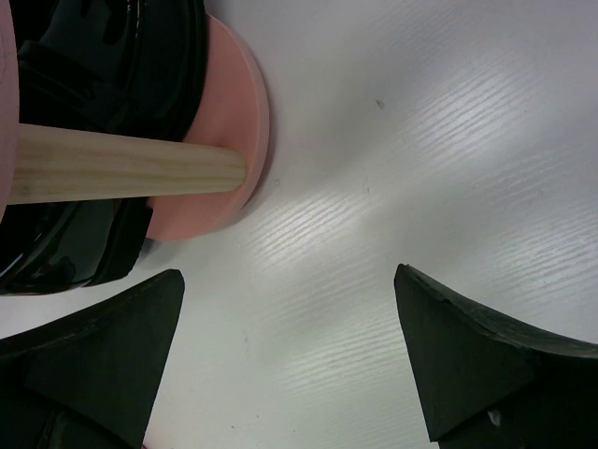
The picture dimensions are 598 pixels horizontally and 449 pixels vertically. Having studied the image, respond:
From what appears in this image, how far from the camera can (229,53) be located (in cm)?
25.3

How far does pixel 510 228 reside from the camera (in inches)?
8.72

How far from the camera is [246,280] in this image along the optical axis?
0.983ft

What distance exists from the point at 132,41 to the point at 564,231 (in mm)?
278

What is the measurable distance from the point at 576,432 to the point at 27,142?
166 millimetres

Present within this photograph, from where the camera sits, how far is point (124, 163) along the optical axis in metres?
0.165

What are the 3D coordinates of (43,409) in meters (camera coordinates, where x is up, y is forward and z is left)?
(-0.036, 0.072, 0.051)

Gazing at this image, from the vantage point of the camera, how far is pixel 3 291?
0.235 m

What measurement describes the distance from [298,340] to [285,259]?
0.210ft

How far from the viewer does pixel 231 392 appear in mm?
320

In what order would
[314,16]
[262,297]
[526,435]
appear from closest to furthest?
[526,435] → [314,16] → [262,297]

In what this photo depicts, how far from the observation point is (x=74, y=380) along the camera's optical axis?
8.1 cm

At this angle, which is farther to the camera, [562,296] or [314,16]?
[314,16]

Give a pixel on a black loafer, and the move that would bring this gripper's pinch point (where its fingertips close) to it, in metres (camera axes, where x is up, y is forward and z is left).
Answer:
(103, 56), offset (0.120, 0.066, 0.111)

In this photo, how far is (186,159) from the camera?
0.201m

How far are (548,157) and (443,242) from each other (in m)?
0.076

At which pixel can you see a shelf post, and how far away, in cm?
(121, 168), 16.4 cm

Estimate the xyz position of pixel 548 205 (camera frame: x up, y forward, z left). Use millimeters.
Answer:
(13, 212, -144)

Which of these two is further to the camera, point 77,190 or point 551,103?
point 551,103
